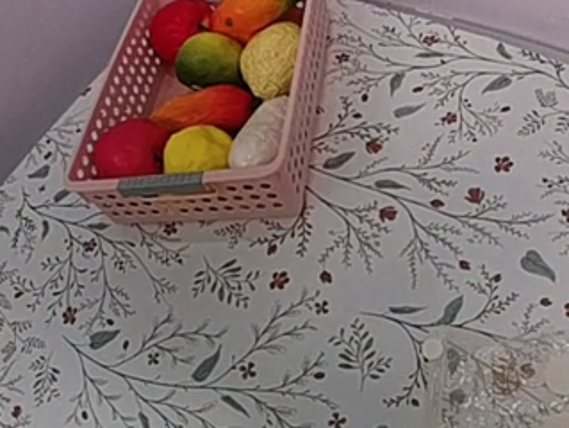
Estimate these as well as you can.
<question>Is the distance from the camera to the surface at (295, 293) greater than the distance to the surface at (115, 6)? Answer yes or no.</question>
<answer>no</answer>
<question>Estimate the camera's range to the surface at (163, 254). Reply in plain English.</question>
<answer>Roughly 54.9 cm from the viewpoint.</answer>
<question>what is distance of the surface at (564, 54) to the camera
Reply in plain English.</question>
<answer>The depth is 53.9 cm.</answer>
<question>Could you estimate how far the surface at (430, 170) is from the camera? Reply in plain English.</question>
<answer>About 51.1 cm.</answer>
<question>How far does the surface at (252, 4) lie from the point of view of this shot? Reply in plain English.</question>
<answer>About 54.7 cm.</answer>
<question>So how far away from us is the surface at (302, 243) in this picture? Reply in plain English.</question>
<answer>Roughly 51.1 cm.</answer>
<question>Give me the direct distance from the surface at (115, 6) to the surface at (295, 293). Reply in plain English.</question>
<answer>Roughly 52.1 cm.</answer>
